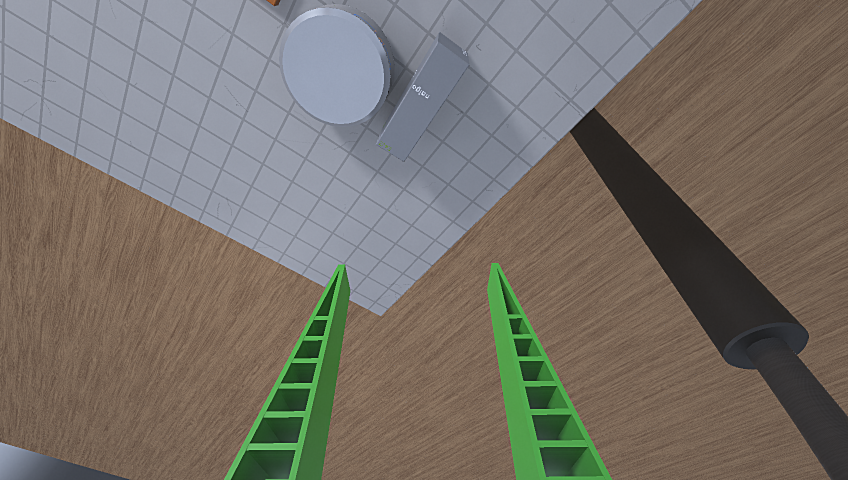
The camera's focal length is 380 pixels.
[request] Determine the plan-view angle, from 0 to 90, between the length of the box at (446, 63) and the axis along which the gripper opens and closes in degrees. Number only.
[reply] 57
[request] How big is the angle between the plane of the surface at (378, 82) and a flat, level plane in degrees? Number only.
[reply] 1
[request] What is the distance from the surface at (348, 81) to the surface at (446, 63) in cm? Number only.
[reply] 7.7
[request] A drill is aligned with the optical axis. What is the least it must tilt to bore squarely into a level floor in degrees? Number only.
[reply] 37
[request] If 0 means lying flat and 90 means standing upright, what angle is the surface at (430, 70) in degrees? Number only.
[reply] 0
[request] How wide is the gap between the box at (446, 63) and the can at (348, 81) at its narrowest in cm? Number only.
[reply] 1.0
